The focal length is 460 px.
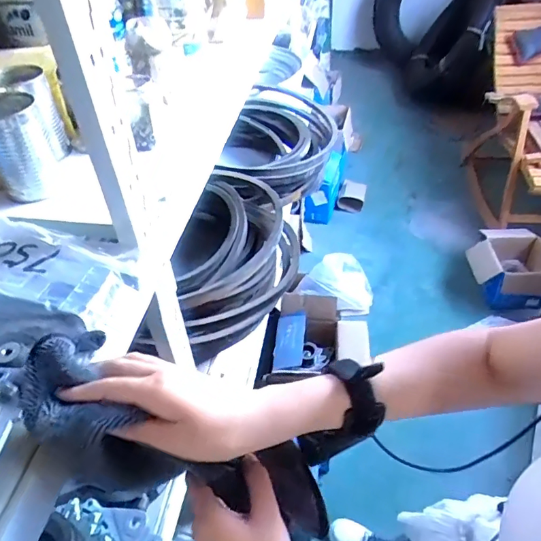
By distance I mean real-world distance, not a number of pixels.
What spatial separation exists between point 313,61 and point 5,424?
80.80 inches

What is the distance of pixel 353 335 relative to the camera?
158.0 cm

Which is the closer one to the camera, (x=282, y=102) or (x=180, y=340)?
(x=180, y=340)

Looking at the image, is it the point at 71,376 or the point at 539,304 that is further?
the point at 539,304

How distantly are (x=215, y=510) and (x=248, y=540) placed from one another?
0.032 metres

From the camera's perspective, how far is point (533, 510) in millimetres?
250

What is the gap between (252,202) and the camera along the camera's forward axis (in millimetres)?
1021

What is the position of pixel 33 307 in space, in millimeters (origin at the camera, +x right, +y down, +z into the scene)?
(-206, 32, 402)

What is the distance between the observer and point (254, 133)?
4.424 ft

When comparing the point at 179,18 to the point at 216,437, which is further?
the point at 179,18

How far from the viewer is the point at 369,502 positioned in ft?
4.082

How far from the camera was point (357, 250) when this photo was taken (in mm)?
2183

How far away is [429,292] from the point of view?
1.827 metres

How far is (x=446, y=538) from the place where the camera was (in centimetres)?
43.3

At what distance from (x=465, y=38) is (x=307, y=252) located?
4.794ft

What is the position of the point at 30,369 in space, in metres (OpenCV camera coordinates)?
(-0.170, 0.070, 0.327)

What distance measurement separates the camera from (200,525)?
34.2 centimetres

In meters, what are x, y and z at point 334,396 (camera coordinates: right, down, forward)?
(0.049, 0.096, 0.350)

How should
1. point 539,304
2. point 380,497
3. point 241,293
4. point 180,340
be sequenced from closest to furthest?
point 180,340 < point 241,293 < point 380,497 < point 539,304

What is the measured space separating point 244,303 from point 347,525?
0.798 metres

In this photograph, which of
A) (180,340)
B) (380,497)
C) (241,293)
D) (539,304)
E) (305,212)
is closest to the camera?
(180,340)

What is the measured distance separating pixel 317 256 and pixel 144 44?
1.565 meters

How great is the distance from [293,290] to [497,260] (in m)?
0.839
